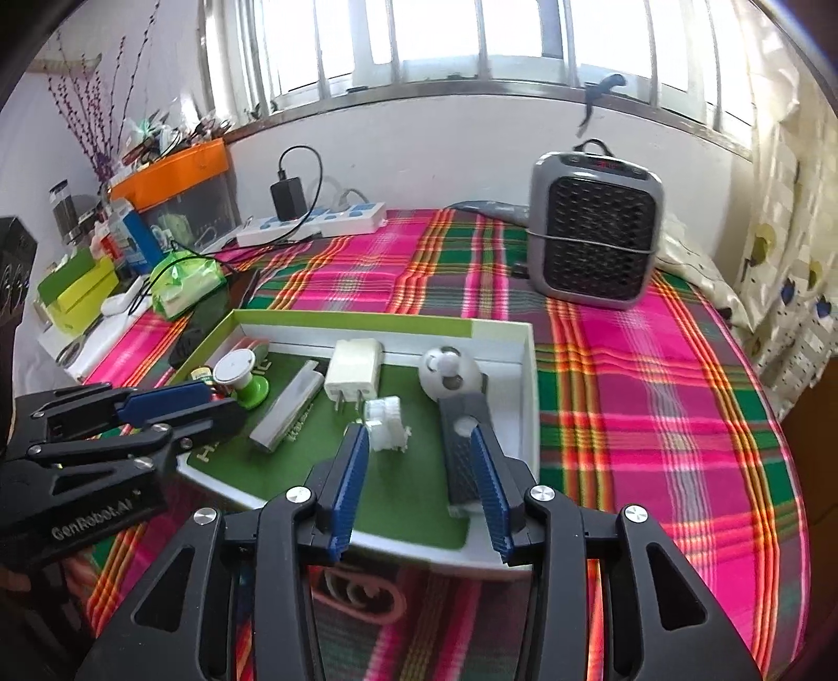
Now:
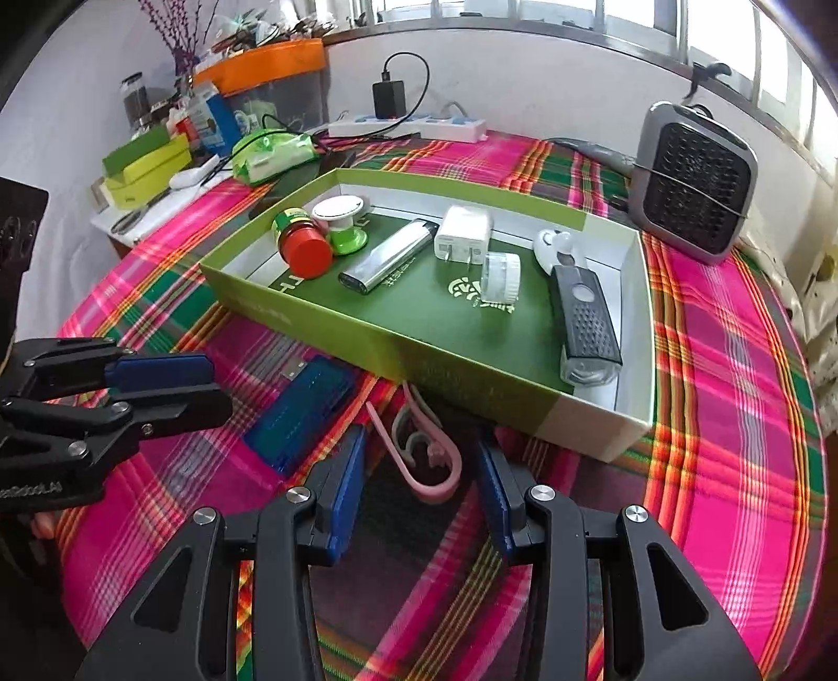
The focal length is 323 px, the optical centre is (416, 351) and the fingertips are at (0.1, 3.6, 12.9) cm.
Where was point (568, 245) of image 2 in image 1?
[453, 366]
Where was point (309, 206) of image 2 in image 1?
[213, 360]
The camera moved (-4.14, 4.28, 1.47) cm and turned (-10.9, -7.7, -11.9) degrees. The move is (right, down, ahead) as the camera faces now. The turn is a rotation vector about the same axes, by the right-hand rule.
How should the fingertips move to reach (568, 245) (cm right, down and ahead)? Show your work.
Same point in image 1: (453, 366)
Lens distortion: too large to triangulate
Depth ≈ 16.7 cm
Right of the camera ≈ 8.9 cm
Down from the camera ≈ -6.2 cm
From the fingertips = (right, down, depth) - fingertips = (8.9, -6.2, 16.7) - (0.1, 3.6, 12.9) = (8.8, -9.8, 3.8) cm
Between the fingers? no
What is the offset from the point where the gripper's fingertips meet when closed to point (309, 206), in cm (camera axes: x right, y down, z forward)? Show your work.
Same point in image 1: (213, 360)
Lens distortion: too large to triangulate
Depth ≈ 22.6 cm
Right of the camera ≈ -8.5 cm
Down from the camera ≈ -11.4 cm
From the fingertips = (right, down, depth) - fingertips = (-8.5, -11.4, 22.6) - (0.1, 3.6, 12.9) = (-8.6, -15.0, 9.7) cm
Between the fingers? no
